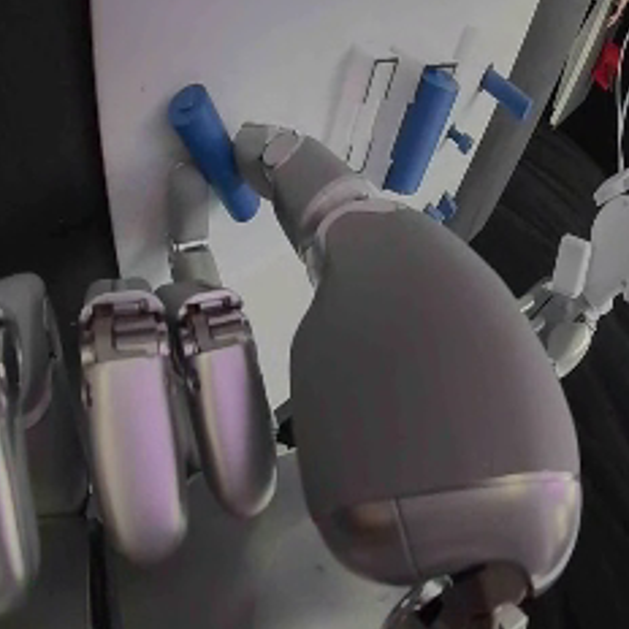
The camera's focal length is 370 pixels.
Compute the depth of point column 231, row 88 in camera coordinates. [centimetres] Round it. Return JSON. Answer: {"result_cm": 12}
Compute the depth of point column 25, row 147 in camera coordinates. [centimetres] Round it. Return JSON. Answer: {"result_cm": 8}
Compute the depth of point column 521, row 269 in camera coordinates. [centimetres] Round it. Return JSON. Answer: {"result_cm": 124}
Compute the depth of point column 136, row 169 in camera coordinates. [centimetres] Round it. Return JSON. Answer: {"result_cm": 11}
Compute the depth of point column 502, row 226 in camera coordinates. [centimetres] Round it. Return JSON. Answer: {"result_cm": 136}
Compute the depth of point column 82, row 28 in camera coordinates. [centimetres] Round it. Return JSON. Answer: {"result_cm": 7}
